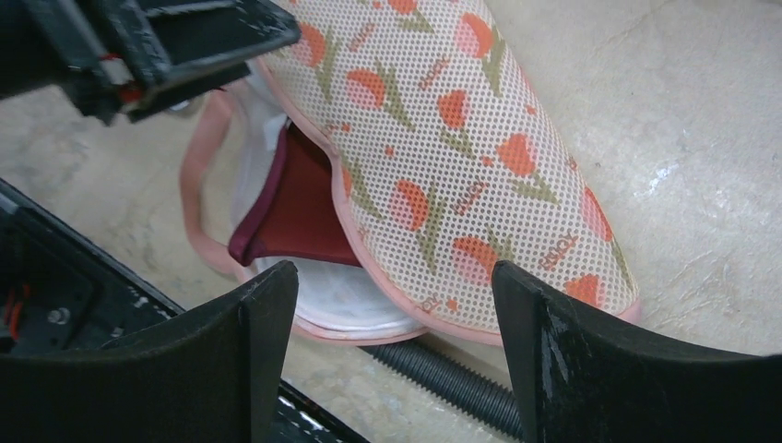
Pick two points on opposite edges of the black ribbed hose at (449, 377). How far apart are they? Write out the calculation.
True size ≈ 2.2 cm
Endpoints: (439, 396), (457, 363)
Size in pixels = √((457 − 439)² + (396 − 363)²) = 38 px
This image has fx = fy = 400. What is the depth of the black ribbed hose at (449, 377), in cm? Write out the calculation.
Depth = focal length × true size ÷ size in pixels = 400 × 2.2 ÷ 38 = 23.2 cm
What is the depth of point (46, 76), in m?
0.165
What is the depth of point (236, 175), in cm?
31.0
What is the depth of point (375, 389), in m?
0.263
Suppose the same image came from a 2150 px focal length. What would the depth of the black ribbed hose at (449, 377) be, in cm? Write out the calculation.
Depth = focal length × true size ÷ size in pixels = 2150 × 2.2 ÷ 38 = 124.5 cm
